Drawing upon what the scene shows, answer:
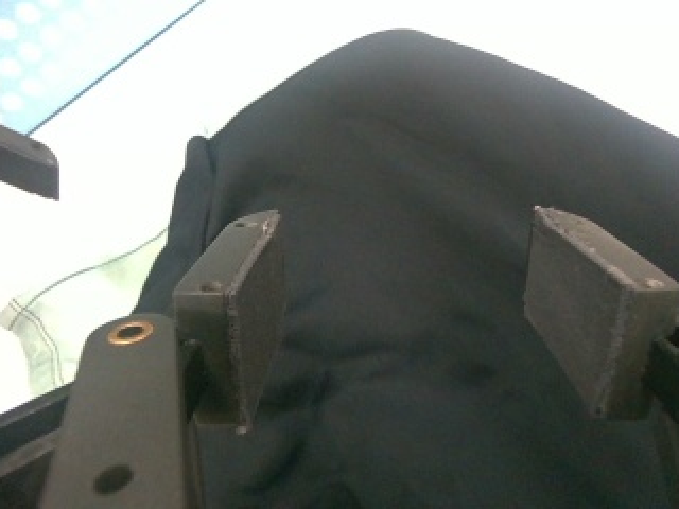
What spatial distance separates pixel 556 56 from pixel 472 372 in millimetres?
160

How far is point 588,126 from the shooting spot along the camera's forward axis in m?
0.158

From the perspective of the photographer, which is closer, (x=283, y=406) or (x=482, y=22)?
(x=283, y=406)

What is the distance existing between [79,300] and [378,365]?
6.25 inches

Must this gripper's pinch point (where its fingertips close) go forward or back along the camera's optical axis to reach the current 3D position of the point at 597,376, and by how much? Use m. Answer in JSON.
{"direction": "back", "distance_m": 0.033}

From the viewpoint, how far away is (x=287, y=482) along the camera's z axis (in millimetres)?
157

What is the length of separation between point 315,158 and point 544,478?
0.131 m

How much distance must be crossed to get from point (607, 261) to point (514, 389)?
7.7 centimetres

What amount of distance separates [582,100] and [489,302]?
0.081m

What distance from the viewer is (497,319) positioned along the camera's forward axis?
15.5 cm

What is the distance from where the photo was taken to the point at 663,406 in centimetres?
7.0

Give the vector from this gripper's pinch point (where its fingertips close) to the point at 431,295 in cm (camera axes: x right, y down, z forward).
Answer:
(1.6, 0.6, 5.0)

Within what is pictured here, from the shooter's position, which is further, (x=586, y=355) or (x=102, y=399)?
(x=586, y=355)

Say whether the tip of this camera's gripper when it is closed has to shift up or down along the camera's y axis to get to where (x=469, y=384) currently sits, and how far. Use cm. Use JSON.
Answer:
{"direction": "down", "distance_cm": 3.4}

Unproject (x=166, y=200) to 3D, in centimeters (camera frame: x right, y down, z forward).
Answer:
(-8.9, -2.8, 24.6)

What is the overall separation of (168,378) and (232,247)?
0.034 metres

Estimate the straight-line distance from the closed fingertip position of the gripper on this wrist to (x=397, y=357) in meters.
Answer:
0.052

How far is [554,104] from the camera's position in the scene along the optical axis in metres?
0.162

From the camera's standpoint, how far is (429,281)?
0.162m

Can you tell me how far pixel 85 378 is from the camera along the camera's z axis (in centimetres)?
6.5

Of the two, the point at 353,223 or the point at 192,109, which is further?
the point at 192,109

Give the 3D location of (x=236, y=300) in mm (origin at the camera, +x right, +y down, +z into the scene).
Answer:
(-16, 7, 75)

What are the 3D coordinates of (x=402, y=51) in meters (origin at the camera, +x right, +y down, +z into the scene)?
(0.025, -0.080, 0.180)

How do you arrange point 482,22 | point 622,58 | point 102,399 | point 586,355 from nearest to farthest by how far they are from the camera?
point 102,399
point 586,355
point 622,58
point 482,22

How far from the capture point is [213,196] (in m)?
0.181

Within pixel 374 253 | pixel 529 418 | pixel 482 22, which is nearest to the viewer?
pixel 529 418

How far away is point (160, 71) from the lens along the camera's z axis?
0.304 meters
